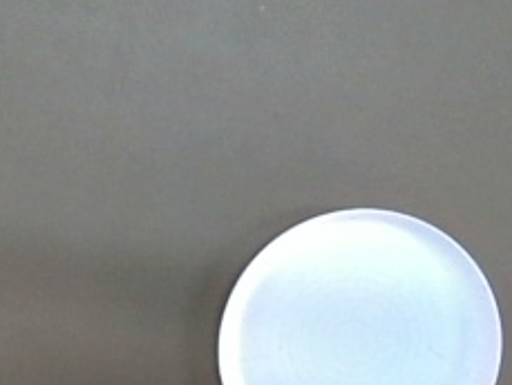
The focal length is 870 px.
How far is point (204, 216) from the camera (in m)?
0.573
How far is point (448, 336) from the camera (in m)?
0.575
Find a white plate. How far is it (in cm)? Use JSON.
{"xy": [361, 334], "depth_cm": 57.6}
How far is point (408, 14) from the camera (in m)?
0.554
